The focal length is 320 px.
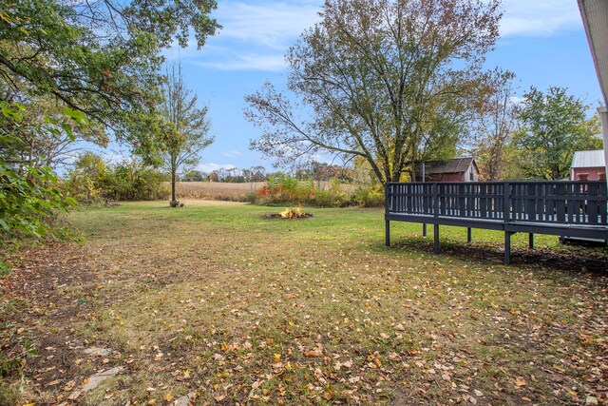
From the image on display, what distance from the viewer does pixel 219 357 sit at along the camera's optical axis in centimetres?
284

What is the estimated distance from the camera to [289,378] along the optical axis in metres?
2.54

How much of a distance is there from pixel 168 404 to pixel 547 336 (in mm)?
3501

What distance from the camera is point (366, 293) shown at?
4.38m

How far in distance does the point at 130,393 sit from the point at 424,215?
611 cm

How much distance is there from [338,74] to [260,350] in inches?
552

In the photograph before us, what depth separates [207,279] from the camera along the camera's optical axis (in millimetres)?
5090

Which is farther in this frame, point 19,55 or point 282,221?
point 282,221

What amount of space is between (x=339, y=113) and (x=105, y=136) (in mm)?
9286

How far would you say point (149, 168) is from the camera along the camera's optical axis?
21.9 metres

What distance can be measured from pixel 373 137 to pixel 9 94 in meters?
12.4

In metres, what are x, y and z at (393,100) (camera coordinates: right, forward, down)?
(3.90, 13.94, -4.46)

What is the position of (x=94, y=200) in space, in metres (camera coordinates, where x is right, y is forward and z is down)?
(-8.24, 12.61, -0.11)

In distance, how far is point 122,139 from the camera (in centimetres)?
870

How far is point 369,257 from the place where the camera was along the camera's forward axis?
645 cm

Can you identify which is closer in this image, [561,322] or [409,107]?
[561,322]

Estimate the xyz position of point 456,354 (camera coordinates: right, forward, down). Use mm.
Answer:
(1369, 2877, 1356)

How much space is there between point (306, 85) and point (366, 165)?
28.9 feet

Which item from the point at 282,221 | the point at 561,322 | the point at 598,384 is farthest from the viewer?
the point at 282,221

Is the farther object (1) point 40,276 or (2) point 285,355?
(1) point 40,276

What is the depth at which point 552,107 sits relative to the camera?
20.5 metres

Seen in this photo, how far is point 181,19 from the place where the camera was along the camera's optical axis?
938cm

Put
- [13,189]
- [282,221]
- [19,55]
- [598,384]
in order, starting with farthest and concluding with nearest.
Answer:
1. [282,221]
2. [19,55]
3. [598,384]
4. [13,189]
